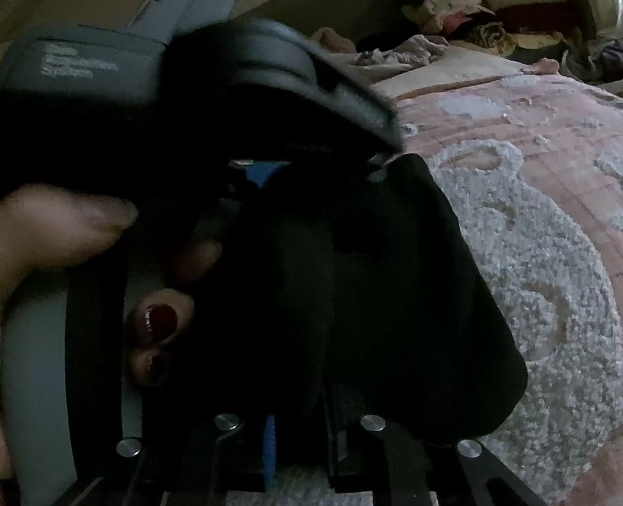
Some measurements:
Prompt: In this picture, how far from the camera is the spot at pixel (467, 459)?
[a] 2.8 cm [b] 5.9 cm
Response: b

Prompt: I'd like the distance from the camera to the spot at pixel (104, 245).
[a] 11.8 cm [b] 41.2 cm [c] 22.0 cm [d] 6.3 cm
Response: d

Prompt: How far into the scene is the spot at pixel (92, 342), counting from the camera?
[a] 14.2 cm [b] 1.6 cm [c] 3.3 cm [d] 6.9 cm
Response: d

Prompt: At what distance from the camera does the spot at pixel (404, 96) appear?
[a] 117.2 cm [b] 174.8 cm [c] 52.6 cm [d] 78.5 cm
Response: c

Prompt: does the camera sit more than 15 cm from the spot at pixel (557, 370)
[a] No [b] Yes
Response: a

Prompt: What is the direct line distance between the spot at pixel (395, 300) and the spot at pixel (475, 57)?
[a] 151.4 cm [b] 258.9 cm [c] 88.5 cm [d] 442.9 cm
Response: c

